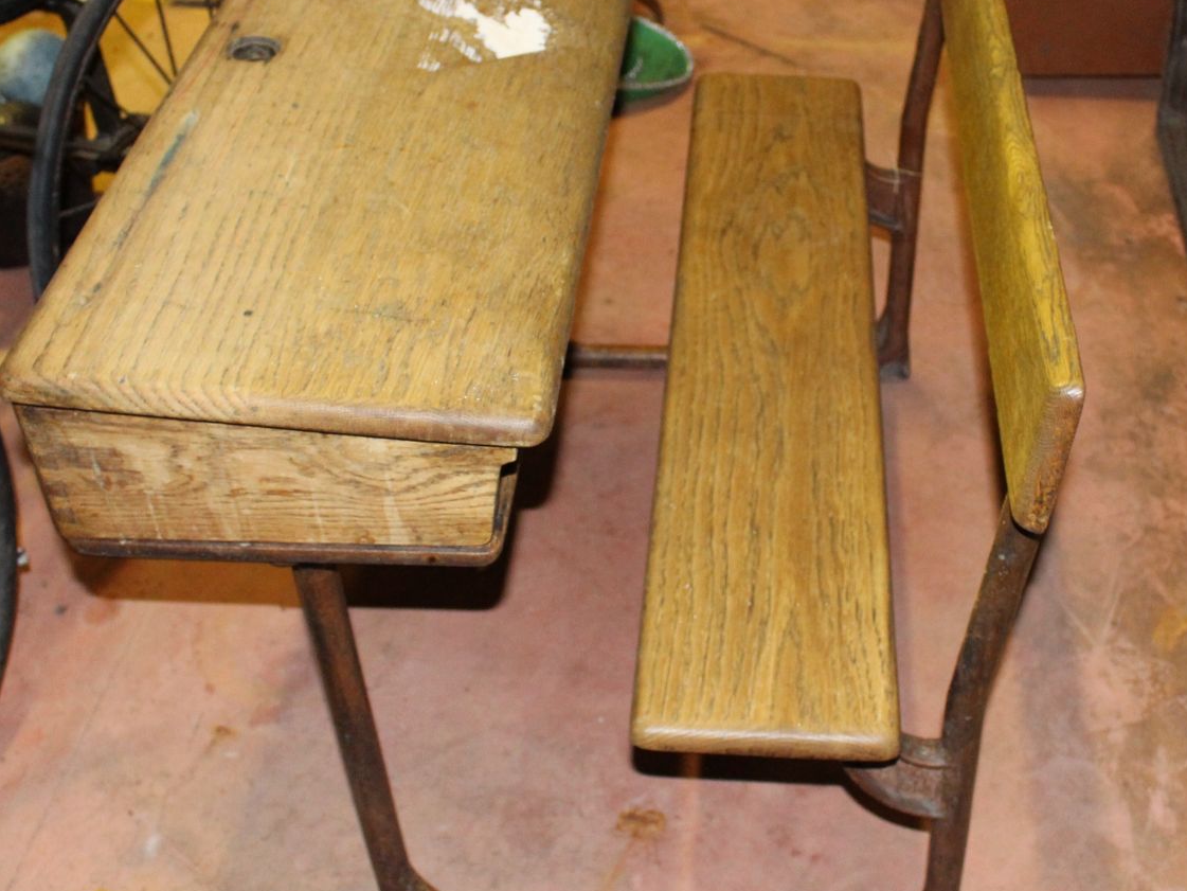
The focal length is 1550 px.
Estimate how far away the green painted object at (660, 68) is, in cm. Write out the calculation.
Endpoints: (636, 16), (636, 106)
Actual size ≈ 20.7 cm
Size in pixels = 106 − 16 = 90 px
Distance from the camera = focal length × actual size ÷ size in pixels = 1550 × 20.7 ÷ 90 = 356.5 cm
